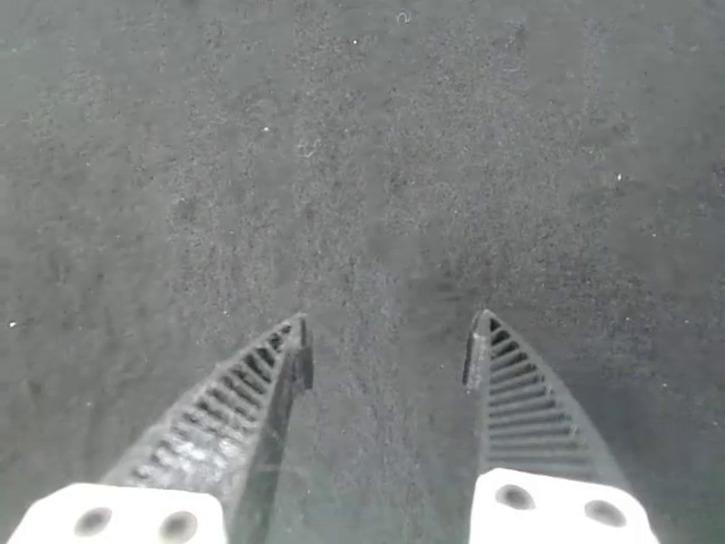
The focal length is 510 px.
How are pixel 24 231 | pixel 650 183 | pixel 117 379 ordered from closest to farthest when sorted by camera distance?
pixel 650 183, pixel 117 379, pixel 24 231

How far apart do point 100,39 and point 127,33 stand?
0.01m

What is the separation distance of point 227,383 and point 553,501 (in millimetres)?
64

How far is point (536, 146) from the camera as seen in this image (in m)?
0.17

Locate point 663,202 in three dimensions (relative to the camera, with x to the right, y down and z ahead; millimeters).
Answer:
(96, -19, 161)

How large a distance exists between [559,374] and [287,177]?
113 mm

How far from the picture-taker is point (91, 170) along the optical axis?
206mm

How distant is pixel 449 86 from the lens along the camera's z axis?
7.24 inches

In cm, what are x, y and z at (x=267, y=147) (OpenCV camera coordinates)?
(-3.3, -4.4, 19.3)

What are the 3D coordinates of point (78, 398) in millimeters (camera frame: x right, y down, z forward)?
(-100, 48, 186)

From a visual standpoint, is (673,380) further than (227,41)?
No

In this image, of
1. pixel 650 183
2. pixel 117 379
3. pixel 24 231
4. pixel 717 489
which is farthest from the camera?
pixel 24 231

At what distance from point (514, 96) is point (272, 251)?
10.0 cm

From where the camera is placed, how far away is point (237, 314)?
0.18 meters

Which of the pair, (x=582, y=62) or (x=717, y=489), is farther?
(x=582, y=62)

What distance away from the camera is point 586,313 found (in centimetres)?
15.8

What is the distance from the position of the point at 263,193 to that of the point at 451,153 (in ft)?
0.23

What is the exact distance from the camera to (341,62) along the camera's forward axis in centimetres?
19.4

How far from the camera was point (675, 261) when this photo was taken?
157 millimetres

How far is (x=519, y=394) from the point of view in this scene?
0.336 ft

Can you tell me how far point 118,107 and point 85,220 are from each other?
49mm

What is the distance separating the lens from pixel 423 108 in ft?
0.60
